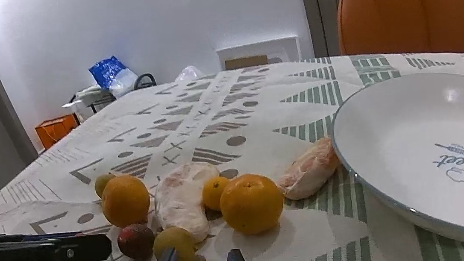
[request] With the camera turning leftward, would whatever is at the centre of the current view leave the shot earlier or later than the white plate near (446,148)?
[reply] later
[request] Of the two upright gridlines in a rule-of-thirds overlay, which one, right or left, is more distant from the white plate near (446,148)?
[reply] left
